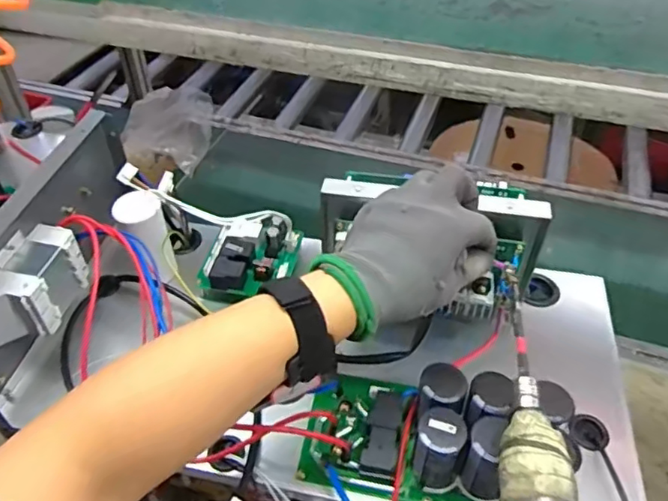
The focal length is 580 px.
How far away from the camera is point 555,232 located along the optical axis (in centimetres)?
100.7

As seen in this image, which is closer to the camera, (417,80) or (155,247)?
(155,247)

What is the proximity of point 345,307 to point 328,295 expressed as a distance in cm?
1.4

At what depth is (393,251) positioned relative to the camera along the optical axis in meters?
0.390

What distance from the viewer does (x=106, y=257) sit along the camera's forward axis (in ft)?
1.975

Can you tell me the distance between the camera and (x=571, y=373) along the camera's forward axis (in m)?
0.517

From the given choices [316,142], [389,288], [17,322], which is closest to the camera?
[389,288]

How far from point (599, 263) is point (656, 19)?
1.306 feet

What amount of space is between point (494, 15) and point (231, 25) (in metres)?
0.328

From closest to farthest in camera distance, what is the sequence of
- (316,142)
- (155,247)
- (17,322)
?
(17,322)
(155,247)
(316,142)

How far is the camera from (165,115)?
108.2 cm

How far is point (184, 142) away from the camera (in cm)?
108.9

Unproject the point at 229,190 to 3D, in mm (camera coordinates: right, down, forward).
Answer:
(-212, -123, 1150)

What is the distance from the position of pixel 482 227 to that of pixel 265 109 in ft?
4.942

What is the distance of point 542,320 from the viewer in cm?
55.7

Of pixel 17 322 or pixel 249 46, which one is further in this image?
pixel 249 46

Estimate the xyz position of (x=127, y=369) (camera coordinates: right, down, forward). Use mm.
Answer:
(-108, 62, 298)

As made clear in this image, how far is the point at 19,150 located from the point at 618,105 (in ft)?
2.459

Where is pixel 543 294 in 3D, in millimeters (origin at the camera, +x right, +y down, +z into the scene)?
(200, 41, 575)

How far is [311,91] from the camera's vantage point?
1.358 metres

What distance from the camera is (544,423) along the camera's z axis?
374 millimetres

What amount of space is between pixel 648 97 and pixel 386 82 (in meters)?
0.279

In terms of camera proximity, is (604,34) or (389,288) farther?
(604,34)
